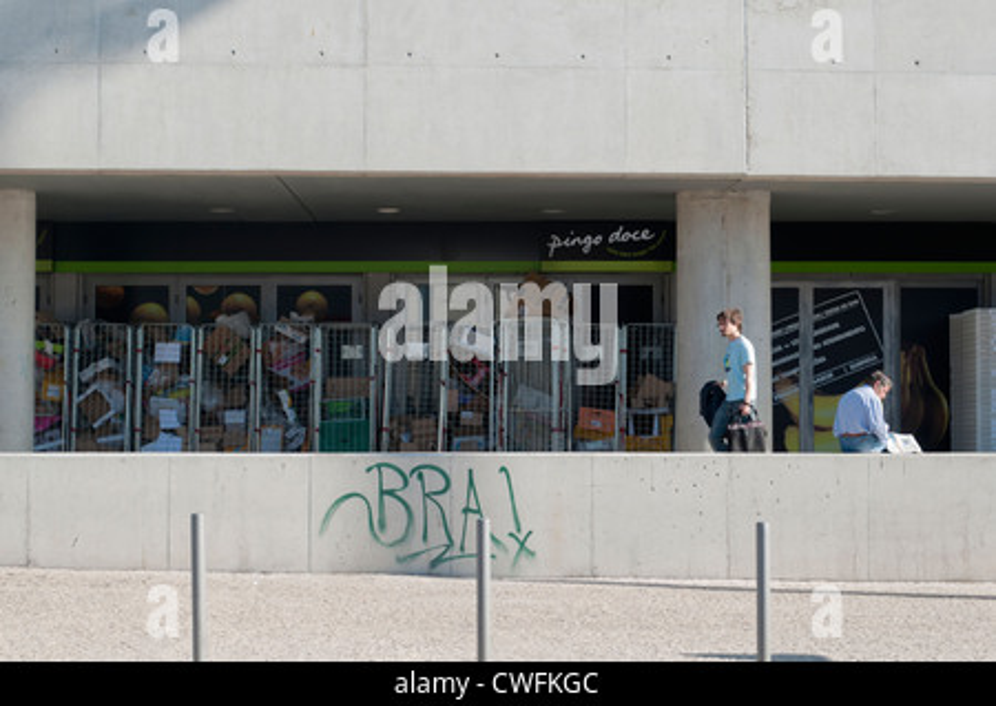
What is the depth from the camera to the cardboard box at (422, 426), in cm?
1950.0
